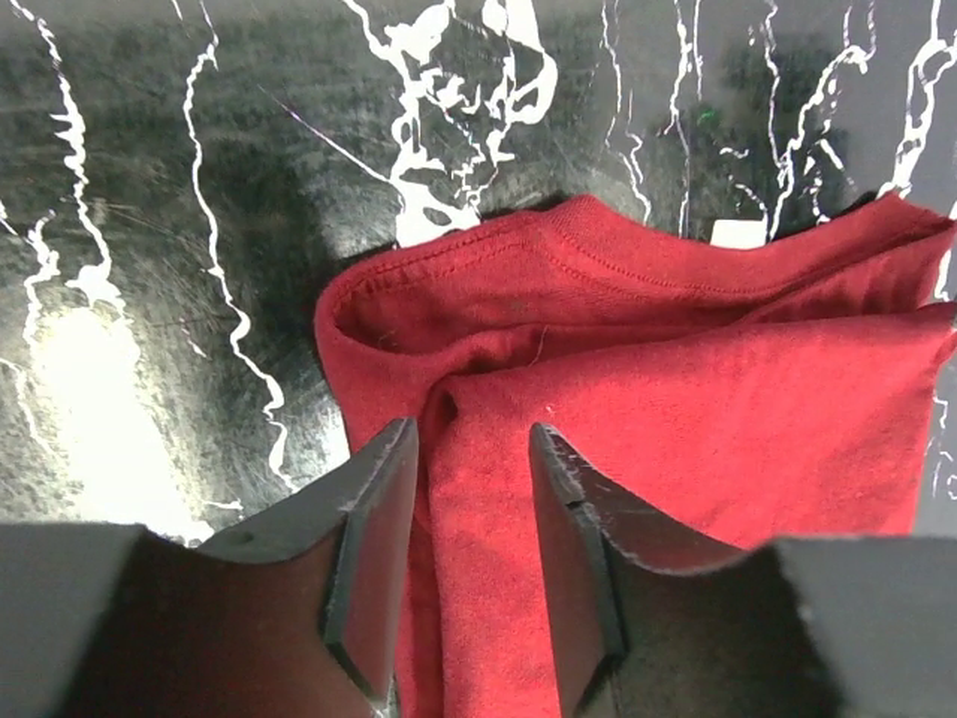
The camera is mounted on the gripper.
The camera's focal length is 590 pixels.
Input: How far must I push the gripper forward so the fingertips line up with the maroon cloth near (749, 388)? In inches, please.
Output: Looks like 1.8 inches.
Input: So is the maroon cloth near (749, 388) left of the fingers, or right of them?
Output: Easy: right.
